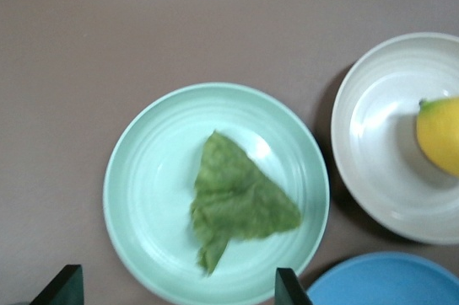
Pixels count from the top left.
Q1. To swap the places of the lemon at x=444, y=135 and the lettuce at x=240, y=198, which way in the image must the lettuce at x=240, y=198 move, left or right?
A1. right

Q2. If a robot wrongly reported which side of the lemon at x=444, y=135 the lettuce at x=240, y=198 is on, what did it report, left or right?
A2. right

